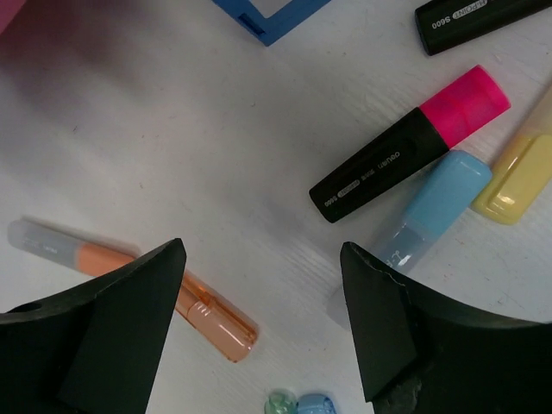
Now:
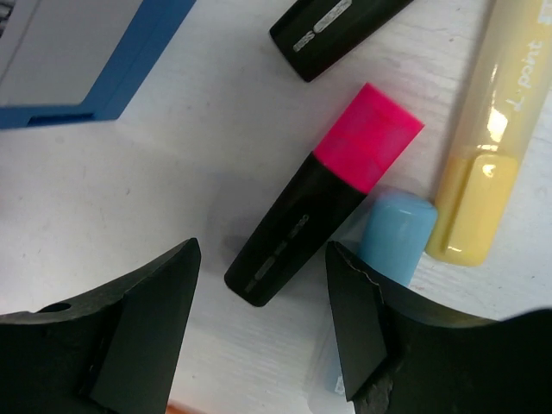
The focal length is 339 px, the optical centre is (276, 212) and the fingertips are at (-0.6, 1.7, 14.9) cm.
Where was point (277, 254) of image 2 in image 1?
[363, 179]
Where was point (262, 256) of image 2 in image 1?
[350, 178]
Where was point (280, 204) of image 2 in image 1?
[380, 141]
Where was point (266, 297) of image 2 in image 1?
[342, 212]
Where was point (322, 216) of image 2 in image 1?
[410, 156]
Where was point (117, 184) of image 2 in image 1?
[247, 96]
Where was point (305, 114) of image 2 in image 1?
[418, 80]
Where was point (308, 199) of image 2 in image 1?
[403, 140]
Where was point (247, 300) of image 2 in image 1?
[323, 214]
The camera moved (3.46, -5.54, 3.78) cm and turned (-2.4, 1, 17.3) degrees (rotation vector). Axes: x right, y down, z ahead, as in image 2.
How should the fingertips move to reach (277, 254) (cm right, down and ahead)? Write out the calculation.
Match in image 1: (363, 179)
Lens distortion: small
Corrected for the turn = (363, 179) rotated by (2.4, -1, -17.3) degrees = (341, 141)
Parallax in y = 141 - 254 = -113 px
Pixels from centre = 141 - 212 = -71 px
Depth = (focal length * move down - pixels from centre * move ahead) / parallax = (339 * (-5.54) - (-71) * 3.78) / (-113) = (-1878.06 - (-268.38)) / (-113) = -1609.68 / (-113) = 14.2 cm
Right of the camera = (x - centre x) * depth / focal length = (277 - 276) * 14.2 / 339 = 0.0 cm
Down from the camera = (y - centre y) * depth / focal length = (254 - 212) * 14.2 / 339 = 1.8 cm
Offset = (right, down, depth) - fingertips = (0.0, 1.8, 14.2) - (-0.6, 1.7, 14.9) = (0.6, 0.1, -0.7) cm
Between the fingers? yes
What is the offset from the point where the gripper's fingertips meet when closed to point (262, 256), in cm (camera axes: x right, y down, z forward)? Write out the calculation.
Match in image 1: (350, 178)
Lens distortion: small
Corrected for the turn = (350, 178) rotated by (2.4, -1, -17.3) degrees = (329, 144)
Parallax in y = 144 - 256 = -112 px
Pixels from centre = 144 - 212 = -68 px
Depth = (focal length * move down - pixels from centre * move ahead) / parallax = (339 * (-5.54) - (-68) * 3.78) / (-112) = (-1878.06 - (-257.04)) / (-112) = -1621.02 / (-112) = 14.5 cm
Right of the camera = (x - centre x) * depth / focal length = (262 - 276) * 14.5 / 339 = -0.6 cm
Down from the camera = (y - centre y) * depth / focal length = (256 - 212) * 14.5 / 339 = 1.9 cm
Offset = (right, down, depth) - fingertips = (-0.6, 1.9, 14.5) - (-0.6, 1.7, 14.9) = (0.0, 0.2, -0.4) cm
Between the fingers? yes
